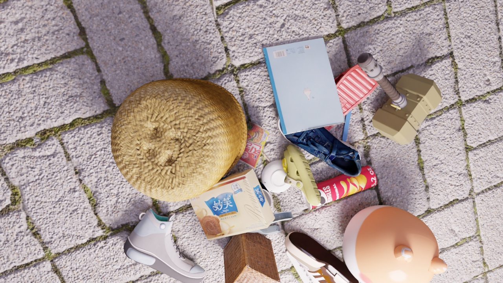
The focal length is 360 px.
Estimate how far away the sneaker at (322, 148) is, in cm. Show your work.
Edge pixels: (288, 134), (357, 175)
Physical span across the view ≈ 23.0 cm
Span in pixels = √((357 - 288)² + (175 - 134)²) = 80 px
Distance from the camera = focal length · physical span / span in pixels = 360 · 23.0 / 80 = 103.5 cm
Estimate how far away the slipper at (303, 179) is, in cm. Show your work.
Edge pixels: (290, 144), (314, 206)
Physical span across the view ≈ 19.3 cm
Span in pixels = √((314 - 290)² + (206 - 144)²) = 66 px
Distance from the camera = focal length · physical span / span in pixels = 360 · 19.3 / 66 = 105.3 cm
